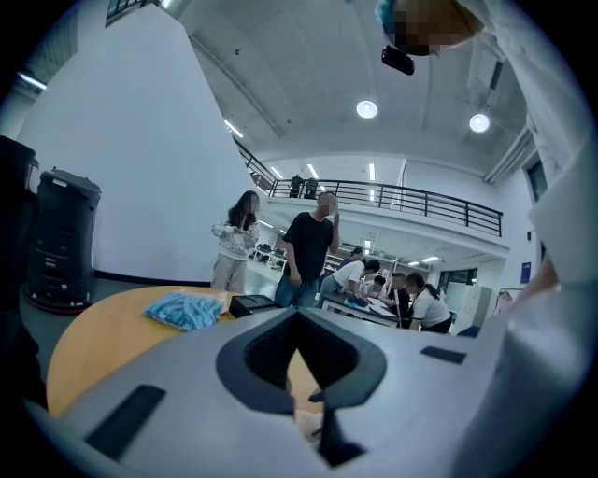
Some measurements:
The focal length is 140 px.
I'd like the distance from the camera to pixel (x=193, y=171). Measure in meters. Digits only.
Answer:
1.45
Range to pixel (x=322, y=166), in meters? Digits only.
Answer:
5.14
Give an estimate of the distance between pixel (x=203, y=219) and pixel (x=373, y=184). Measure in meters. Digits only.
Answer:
3.99
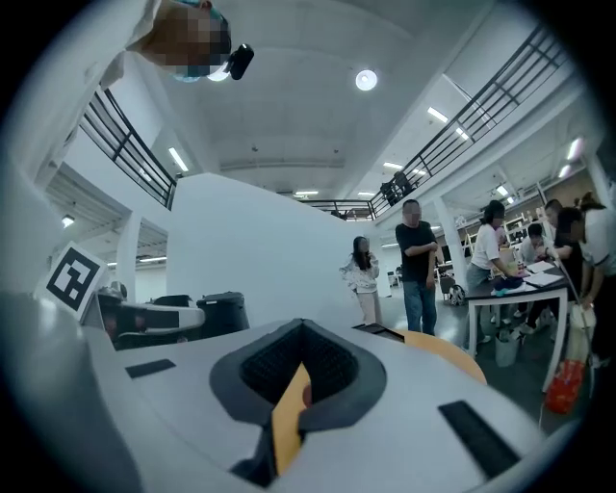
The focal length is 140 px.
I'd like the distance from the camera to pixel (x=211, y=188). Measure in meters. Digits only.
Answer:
2.21
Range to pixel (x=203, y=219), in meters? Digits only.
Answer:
2.05
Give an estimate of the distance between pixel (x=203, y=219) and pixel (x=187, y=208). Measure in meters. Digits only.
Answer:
0.41
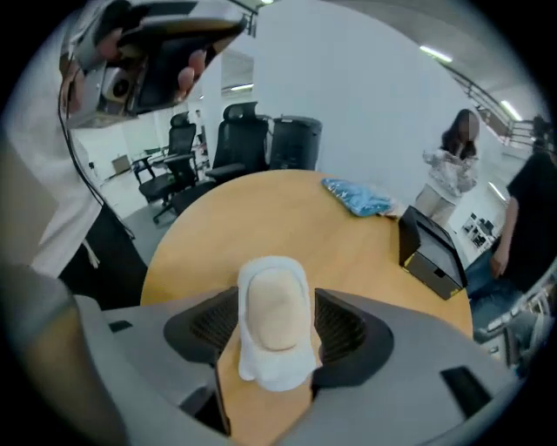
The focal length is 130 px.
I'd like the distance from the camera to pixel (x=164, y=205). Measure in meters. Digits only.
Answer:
1.30
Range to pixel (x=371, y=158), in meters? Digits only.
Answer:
1.45
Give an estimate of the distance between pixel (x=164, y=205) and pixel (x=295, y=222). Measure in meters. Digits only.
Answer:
1.73
